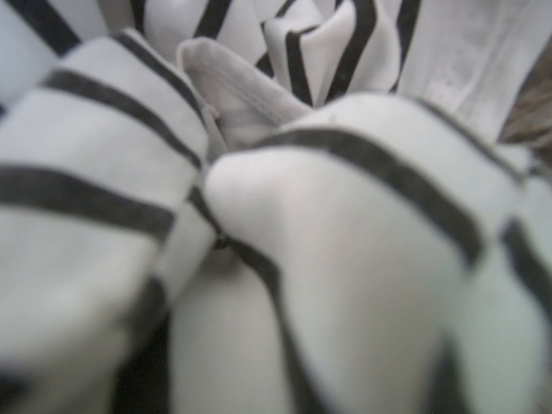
| the surface at <501, 127> ↔ the surface at <308, 66> distance | 53 mm |
| lens-to-surface at <297, 36> distance | 65 mm |
| the surface at <501, 127> camera distance | 57 mm |
| camera range to the surface at <370, 50> | 64 mm |
| depth reading for the surface at <241, 74> | 65 mm |
| d(the surface at <370, 50>, the surface at <241, 74>) | 37 mm |
